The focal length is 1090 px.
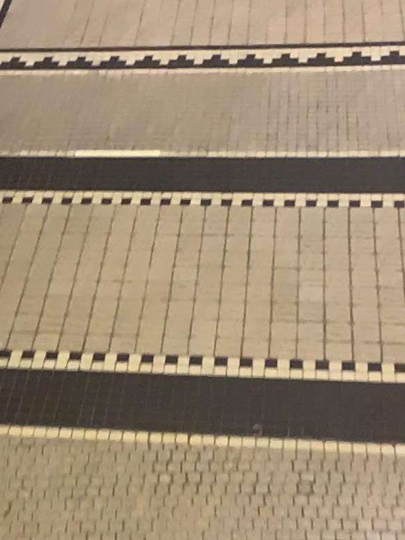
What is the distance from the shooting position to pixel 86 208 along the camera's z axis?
6.86 ft

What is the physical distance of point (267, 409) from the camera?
5.56 feet

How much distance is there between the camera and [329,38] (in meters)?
2.53

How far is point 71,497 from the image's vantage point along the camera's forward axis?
1.57 meters

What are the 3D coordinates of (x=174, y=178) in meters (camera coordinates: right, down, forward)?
(-0.05, -0.18, 2.15)

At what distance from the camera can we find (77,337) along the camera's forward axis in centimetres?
182

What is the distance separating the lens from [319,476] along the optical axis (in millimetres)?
1589

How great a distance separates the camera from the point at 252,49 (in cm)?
251

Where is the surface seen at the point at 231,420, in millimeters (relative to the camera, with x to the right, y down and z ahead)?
(44, 231, 1687)

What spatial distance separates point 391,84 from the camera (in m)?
2.38

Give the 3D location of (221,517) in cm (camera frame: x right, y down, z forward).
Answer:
(3, 35, 154)

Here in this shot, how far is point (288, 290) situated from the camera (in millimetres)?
1882
